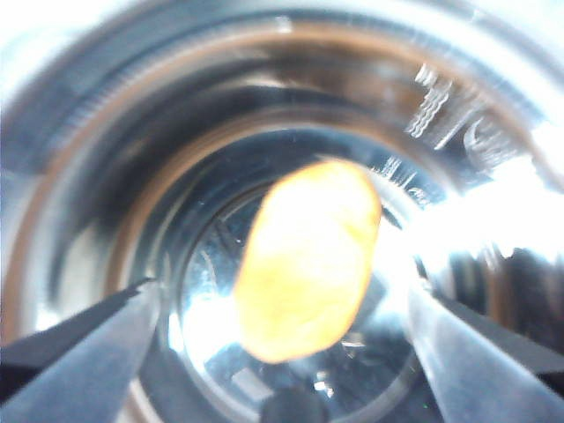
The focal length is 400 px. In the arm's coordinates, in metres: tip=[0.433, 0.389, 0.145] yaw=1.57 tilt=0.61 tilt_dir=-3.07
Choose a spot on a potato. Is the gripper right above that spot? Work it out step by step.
Potato: at (306, 262)
Spot straight below the gripper: (290, 288)
Offset right in the image ≈ 0.005 m
Offset up in the image ≈ 0.010 m
Image right, in the arm's axes = (cos(yaw), sin(yaw)) = (cos(1.57), sin(1.57)) = (0.001, 1.000)
Image up, in the arm's axes = (-sin(yaw), cos(yaw)) = (-1.000, 0.001)
Move = offset right · image right + offset up · image up = 0.005 · (0.001, 1.000) + 0.010 · (-1.000, 0.001) = (-0.010, 0.005) m
Target = tip + move = (0.433, 0.389) + (-0.010, 0.005) = (0.423, 0.394) m
Distance to move = √((-0.010)² + 0.005²) = 0.011 m
Lined up (within 0.02 m)? 0.011 < 0.02, so yes
